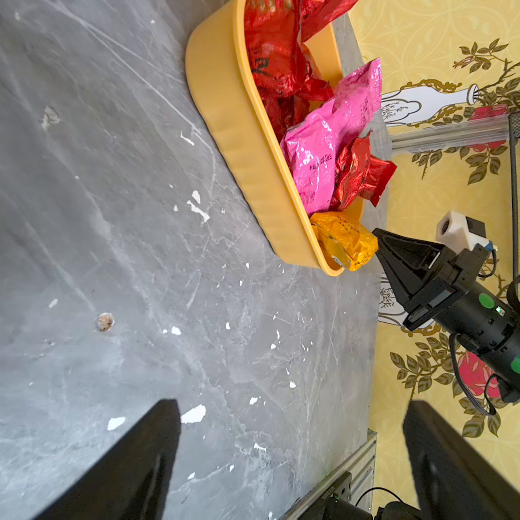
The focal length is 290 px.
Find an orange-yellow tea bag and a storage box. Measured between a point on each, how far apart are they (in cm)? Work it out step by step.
Orange-yellow tea bag: at (346, 241), depth ≈ 26.5 cm
Storage box: at (229, 112), depth ≈ 20.1 cm
Gap in the image plane ≈ 12.4 cm
Depth gap = 26.5 - 20.1 = 6.4 cm
Total distance = √(gap in the image plane² + depth gap²) = √(12.4² + 6.4²) = 14.0 cm
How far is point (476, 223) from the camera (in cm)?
35.2
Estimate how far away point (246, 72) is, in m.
0.173
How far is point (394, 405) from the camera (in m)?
0.710
